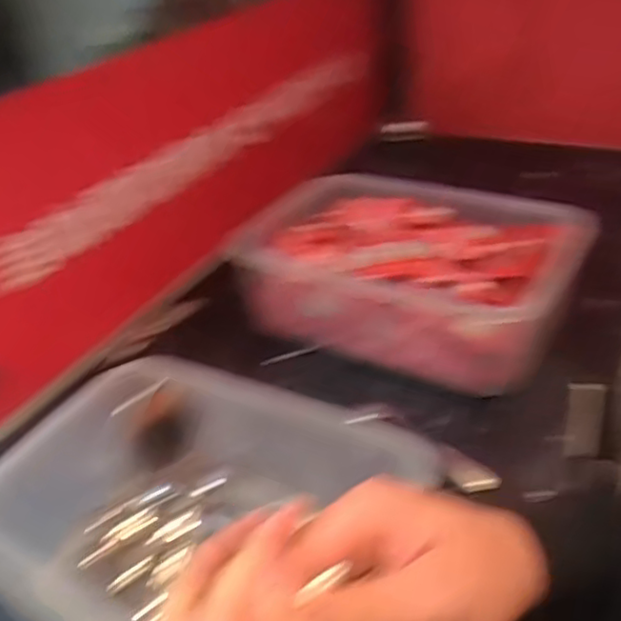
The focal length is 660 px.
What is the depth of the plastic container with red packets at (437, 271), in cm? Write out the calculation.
Opposite edges: (229, 248), (568, 304)
True span ≈ 40.7 cm
Span in the image = √((568 − 229)² + (304 − 248)²) = 344 px
Distance from the camera = focal length × true span ÷ span in the image = 660 × 40.7 ÷ 344 = 78.1 cm
